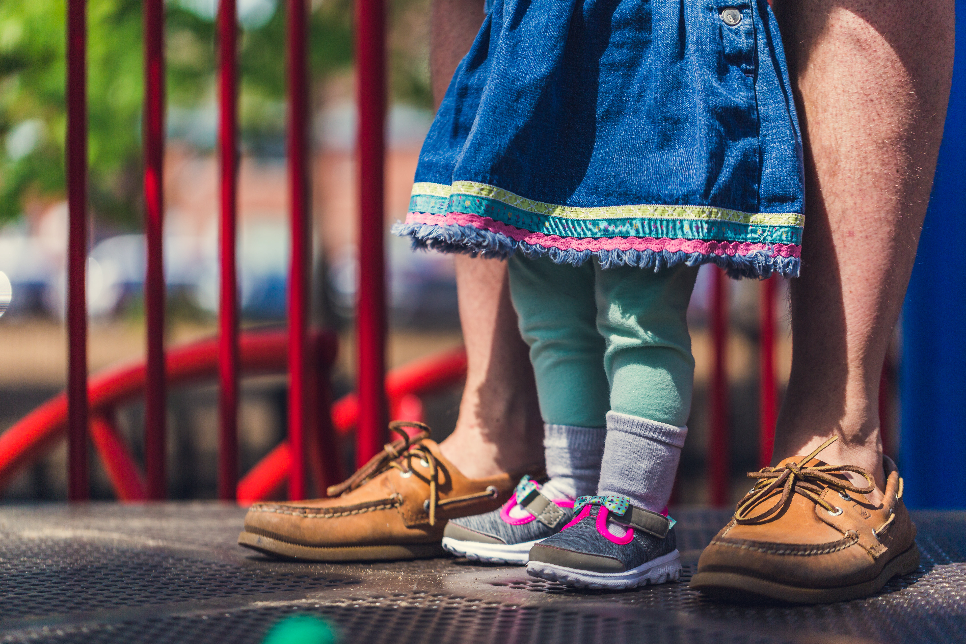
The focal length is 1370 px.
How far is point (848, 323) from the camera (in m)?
1.181
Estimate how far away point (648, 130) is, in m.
1.151
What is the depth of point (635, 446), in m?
1.140
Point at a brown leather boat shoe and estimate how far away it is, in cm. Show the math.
Location: (378, 508)
Edge pixels: (239, 543), (540, 473)
Size in the image = sqrt((540 - 239)^2 + (543 - 473)^2) = 309 px
True size ≈ 28.5 cm
Depth = focal length * true size / size in the image = 1370 * 28.5 / 309 = 126.4 cm
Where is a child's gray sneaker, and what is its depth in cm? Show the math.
Location: (610, 546)
Edge pixels: (530, 554), (675, 541)
Size in the image = sqrt((675 - 530)^2 + (554 - 541)^2) = 146 px
True size ≈ 11.9 cm
Depth = focal length * true size / size in the image = 1370 * 11.9 / 146 = 111.7 cm
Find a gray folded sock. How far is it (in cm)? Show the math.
Location: (640, 460)
Edge pixels: (637, 416), (641, 507)
Size in the image = sqrt((641 - 637)^2 + (507 - 416)^2) = 91 px
True size ≈ 7.6 cm
Depth = focal length * true size / size in the image = 1370 * 7.6 / 91 = 114.4 cm
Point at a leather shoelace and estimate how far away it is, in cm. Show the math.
Location: (404, 464)
Edge pixels: (369, 459), (497, 489)
Size in the image = sqrt((497 - 369)^2 + (489 - 459)^2) = 131 px
True size ≈ 12.4 cm
Depth = focal length * true size / size in the image = 1370 * 12.4 / 131 = 129.7 cm
